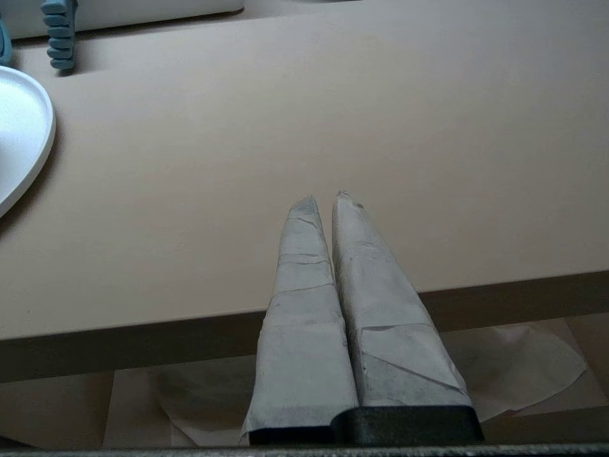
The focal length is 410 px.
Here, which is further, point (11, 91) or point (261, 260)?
point (11, 91)

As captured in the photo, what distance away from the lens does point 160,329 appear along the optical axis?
0.214 m

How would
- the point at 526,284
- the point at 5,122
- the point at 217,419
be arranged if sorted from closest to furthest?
the point at 526,284
the point at 5,122
the point at 217,419

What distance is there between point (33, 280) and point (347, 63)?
0.286 metres

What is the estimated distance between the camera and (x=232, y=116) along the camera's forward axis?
1.036ft

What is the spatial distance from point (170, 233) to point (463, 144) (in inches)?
8.10

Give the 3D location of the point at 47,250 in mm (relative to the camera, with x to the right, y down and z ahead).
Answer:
(-155, 13, 242)

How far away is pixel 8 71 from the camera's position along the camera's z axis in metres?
0.339

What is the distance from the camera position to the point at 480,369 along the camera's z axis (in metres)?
0.618

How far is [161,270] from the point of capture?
0.760 feet

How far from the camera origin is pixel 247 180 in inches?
10.75

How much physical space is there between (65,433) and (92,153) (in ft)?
1.402

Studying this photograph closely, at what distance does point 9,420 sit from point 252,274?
1.300 feet

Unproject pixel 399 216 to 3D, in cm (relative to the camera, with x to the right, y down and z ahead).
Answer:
(5.8, -0.8, 25.0)

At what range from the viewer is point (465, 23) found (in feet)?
1.271

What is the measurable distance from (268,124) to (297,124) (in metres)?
0.022

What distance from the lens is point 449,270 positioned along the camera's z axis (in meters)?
0.224

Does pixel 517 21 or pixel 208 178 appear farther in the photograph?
pixel 517 21

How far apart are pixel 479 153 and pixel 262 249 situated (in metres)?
0.163

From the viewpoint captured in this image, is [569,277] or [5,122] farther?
[5,122]

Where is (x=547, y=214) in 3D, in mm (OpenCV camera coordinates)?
(145, -9, 246)

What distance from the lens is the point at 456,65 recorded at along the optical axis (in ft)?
1.135

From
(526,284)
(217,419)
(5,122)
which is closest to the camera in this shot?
(526,284)
